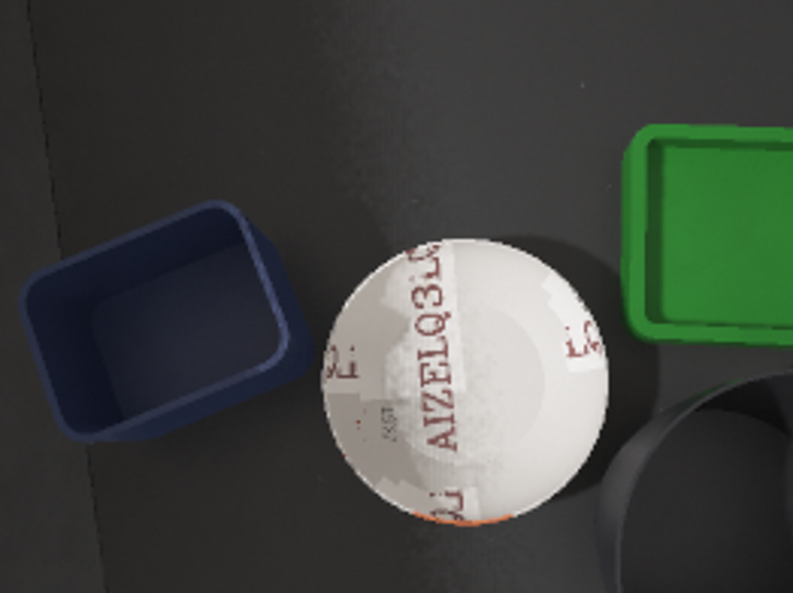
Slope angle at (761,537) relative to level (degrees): 0
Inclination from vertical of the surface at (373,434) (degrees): 45
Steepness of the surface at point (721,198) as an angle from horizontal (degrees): 0
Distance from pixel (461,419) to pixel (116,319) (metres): 0.186
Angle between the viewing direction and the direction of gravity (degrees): 11
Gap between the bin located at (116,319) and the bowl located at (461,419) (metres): 0.011
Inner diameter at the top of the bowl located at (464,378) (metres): 0.129
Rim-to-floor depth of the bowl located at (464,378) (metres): 0.031
